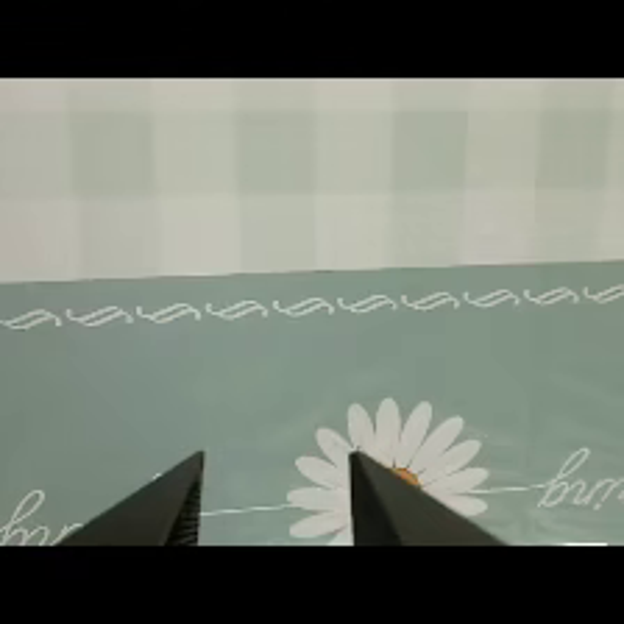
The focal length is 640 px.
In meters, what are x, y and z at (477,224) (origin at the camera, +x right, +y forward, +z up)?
(0.113, 0.349, 0.067)

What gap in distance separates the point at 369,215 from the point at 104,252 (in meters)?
0.139

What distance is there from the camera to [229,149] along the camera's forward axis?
0.323 metres

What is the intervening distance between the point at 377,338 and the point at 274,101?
13.6 cm

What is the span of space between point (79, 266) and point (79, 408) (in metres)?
0.076

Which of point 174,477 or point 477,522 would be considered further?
point 477,522

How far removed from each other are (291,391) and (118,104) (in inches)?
6.78

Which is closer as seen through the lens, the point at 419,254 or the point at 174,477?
the point at 174,477

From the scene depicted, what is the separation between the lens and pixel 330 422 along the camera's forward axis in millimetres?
362

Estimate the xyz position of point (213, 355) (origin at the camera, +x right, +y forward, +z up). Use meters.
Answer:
(-0.031, 0.345, -0.004)

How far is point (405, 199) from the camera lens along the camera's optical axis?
13.41 inches

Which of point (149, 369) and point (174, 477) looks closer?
point (174, 477)

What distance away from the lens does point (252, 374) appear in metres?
0.350

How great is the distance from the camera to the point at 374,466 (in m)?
0.181

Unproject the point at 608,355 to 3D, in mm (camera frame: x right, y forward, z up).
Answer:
(199, 378, -5)

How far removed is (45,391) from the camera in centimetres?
33.6

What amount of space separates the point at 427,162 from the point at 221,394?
6.52 inches

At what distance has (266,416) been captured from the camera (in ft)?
1.169

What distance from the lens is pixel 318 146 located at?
0.329m

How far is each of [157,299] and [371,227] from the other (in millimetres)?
120

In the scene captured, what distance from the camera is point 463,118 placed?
33.6cm
